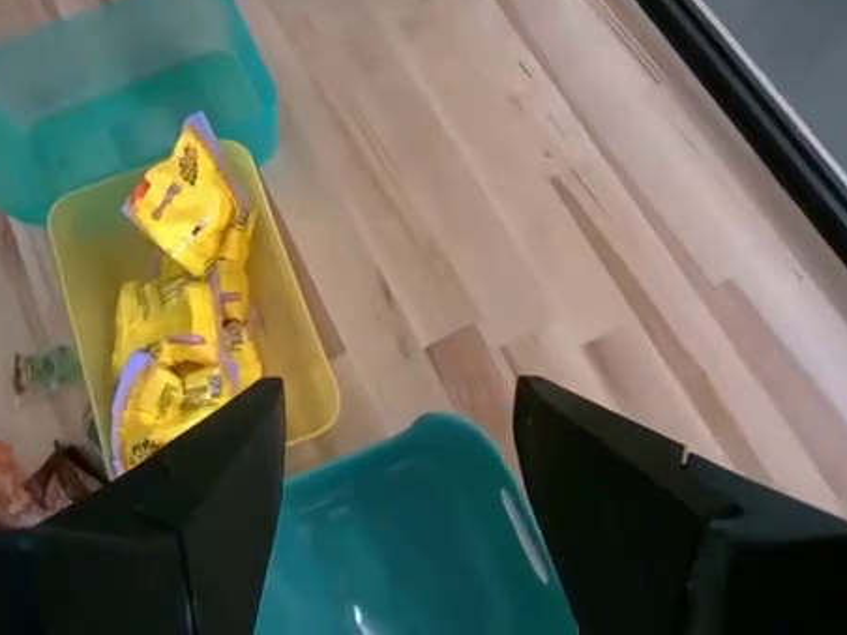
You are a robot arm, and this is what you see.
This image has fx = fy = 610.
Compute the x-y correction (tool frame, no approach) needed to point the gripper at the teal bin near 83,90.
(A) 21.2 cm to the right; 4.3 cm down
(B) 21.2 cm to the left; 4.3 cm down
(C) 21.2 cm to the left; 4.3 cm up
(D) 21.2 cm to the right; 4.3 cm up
(C)
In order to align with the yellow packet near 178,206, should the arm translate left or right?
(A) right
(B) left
(B)
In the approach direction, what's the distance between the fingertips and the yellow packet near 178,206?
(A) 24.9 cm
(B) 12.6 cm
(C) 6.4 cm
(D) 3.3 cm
(A)
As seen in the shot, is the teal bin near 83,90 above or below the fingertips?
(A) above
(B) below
(A)
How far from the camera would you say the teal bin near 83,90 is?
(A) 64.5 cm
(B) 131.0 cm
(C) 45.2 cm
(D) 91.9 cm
(C)
